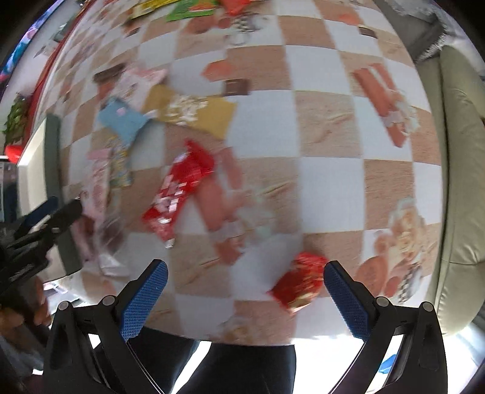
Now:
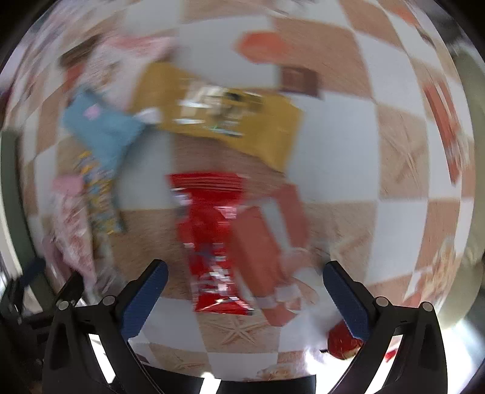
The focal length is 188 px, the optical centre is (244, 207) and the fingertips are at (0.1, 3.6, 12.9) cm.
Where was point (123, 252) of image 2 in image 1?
[127, 200]
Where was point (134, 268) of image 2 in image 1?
[132, 211]
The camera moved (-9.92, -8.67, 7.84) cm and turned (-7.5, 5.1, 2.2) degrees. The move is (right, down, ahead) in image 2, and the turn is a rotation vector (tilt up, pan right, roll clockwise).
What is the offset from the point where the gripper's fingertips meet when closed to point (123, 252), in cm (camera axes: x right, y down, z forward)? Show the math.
In image 1: (127, 200)
Lens distortion: too large to triangulate
Depth by eye ≈ 10.9 cm
Right of the camera ≈ -8.5 cm
Down from the camera ≈ 3.2 cm
From the fingertips = (right, down, depth) - fingertips = (-8.5, 3.2, 10.9) - (0.1, 3.6, 12.9) = (-8.6, -0.4, -2.0) cm
Is that point where the fingertips would close? no
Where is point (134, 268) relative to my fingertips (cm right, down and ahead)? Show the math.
In image 1: (132, 211)
Lens distortion: too large to triangulate
Depth by eye ≈ 11.2 cm
Right of the camera ≈ -7.8 cm
Down from the camera ≈ 4.4 cm
From the fingertips = (right, down, depth) - fingertips = (-7.8, 4.4, 11.2) - (0.1, 3.6, 12.9) = (-7.9, 0.8, -1.7) cm
Is that point where the fingertips would close? no
